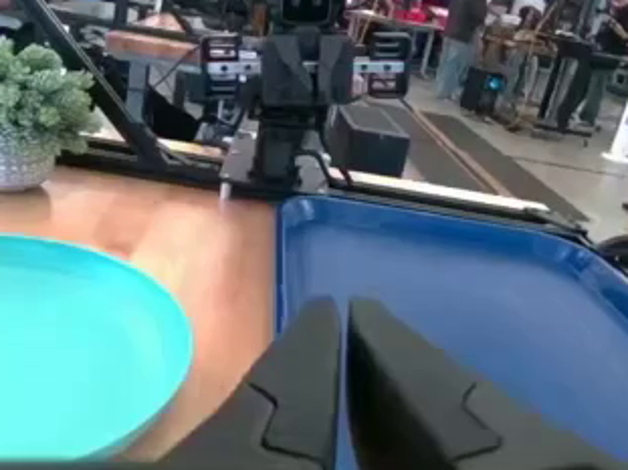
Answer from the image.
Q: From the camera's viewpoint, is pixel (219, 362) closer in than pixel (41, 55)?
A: Yes.
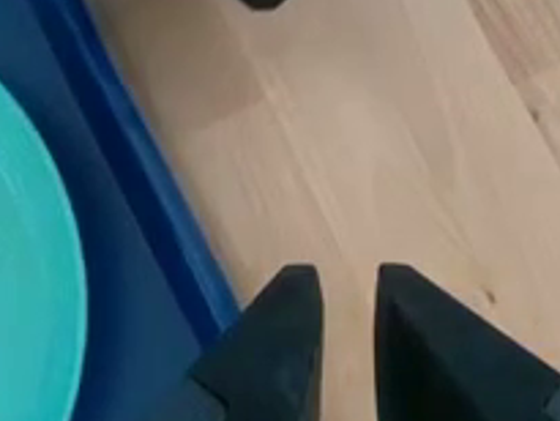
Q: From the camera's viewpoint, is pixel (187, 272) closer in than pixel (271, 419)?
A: No.
